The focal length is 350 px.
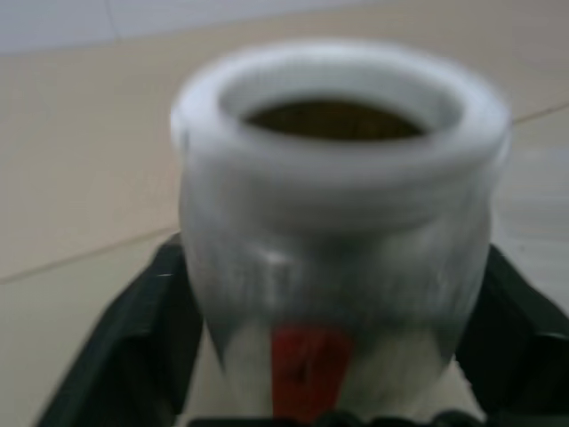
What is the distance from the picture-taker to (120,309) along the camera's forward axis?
63mm

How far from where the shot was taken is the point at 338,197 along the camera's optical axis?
85 mm

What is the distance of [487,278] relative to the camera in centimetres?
6.8

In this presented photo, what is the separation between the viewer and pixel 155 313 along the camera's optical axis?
6.2 centimetres

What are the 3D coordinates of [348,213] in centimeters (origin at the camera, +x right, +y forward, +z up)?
(1.5, 8.3, 0.0)

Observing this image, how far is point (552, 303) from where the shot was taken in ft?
0.207

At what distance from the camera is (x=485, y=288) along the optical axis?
6.8cm

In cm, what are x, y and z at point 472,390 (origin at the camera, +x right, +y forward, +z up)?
(3.9, 7.1, -3.6)

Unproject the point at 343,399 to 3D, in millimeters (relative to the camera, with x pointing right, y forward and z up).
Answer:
(11, 64, -34)

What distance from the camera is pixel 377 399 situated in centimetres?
7.0

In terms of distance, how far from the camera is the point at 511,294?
0.212ft

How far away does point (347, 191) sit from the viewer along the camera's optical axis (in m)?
0.086
